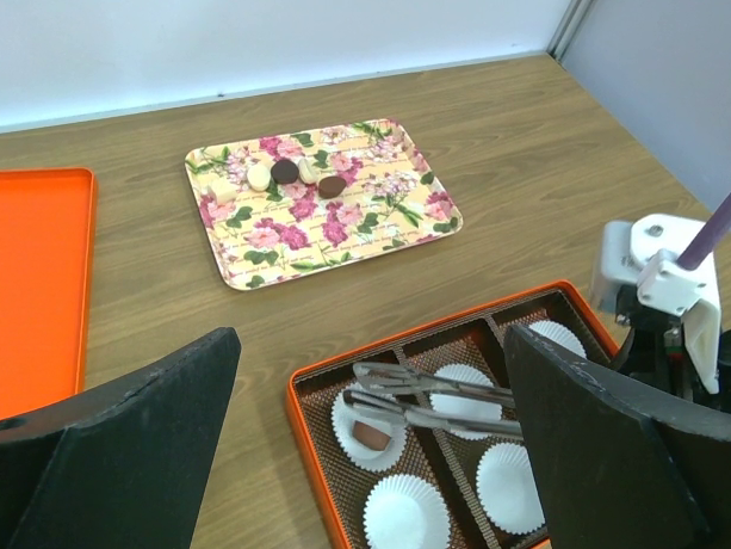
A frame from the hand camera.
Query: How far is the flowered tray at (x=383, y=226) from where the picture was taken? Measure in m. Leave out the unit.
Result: 0.563
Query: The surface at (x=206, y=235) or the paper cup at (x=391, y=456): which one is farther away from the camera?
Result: surface at (x=206, y=235)
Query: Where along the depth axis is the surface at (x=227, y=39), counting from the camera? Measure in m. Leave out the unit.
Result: 0.615
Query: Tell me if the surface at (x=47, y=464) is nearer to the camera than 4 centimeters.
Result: No.
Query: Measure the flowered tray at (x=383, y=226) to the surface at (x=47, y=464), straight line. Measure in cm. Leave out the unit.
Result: 51.0
